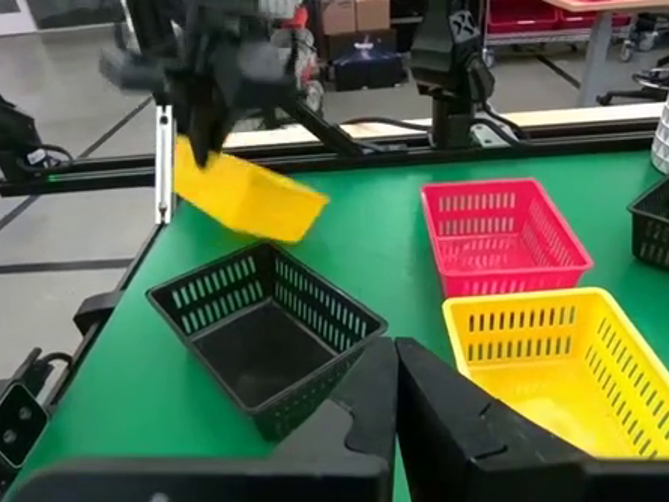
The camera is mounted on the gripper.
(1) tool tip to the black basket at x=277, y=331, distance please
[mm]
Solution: about 293 mm
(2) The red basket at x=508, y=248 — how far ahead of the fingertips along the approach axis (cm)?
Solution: about 34.4 cm
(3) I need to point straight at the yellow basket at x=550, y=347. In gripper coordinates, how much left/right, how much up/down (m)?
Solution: 0.132 m to the right; 0.112 m down
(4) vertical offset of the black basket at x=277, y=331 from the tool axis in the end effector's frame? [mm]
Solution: 126 mm down
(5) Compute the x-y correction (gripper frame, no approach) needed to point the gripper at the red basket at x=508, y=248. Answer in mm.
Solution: 142 mm to the right; 84 mm down
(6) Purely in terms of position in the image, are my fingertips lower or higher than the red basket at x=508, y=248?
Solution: lower
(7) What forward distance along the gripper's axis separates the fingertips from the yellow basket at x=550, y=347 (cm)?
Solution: about 20.4 cm
